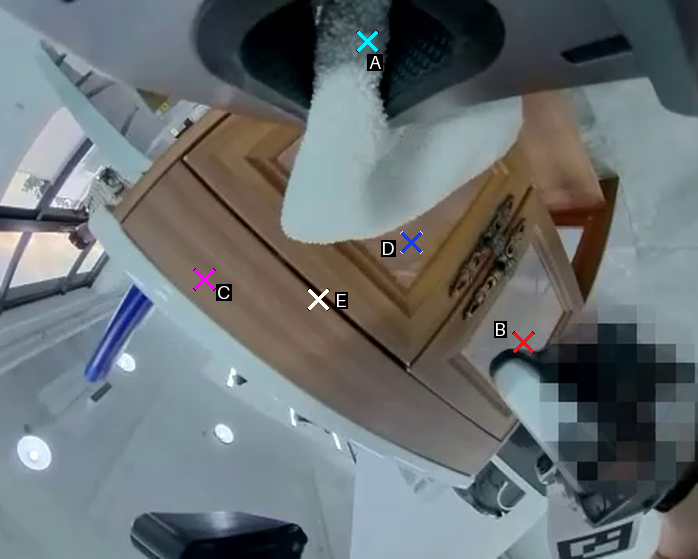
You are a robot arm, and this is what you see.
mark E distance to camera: 17.1 cm.
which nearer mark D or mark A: Mark A.
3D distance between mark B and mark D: 21.5 cm.
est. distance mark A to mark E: 15.1 cm.
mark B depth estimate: 25.9 cm.
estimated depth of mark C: 14.9 cm.
